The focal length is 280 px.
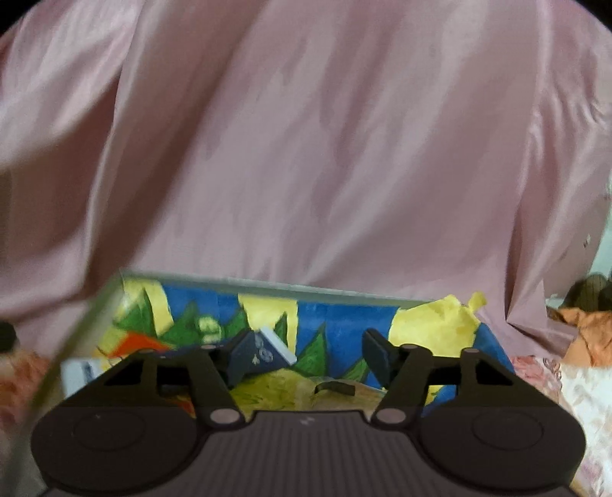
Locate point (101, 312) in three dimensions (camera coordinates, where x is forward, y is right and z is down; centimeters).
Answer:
(18.9, -17.4, 3.9)

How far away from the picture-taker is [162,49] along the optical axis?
144 millimetres

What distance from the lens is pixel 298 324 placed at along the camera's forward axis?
9.67 inches

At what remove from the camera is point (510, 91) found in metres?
0.230

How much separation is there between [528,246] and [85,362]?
0.563 meters

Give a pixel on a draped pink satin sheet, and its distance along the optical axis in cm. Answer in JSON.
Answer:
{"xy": [306, 153], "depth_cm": 27.2}

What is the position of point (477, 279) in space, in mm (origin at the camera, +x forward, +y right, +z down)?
(403, 275, 22)

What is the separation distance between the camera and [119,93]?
5.50 inches

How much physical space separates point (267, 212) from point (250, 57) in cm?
18.2

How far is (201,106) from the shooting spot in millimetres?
257

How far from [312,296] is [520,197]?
40.0 cm

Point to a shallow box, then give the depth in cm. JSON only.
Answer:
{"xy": [337, 317], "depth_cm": 25.1}

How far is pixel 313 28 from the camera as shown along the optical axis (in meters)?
0.232

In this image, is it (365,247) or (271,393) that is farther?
(365,247)

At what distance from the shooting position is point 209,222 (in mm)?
294

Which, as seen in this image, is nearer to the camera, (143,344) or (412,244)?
(143,344)

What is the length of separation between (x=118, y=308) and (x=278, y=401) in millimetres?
165

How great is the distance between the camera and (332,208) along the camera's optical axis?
0.931 feet

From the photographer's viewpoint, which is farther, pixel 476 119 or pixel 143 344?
pixel 476 119
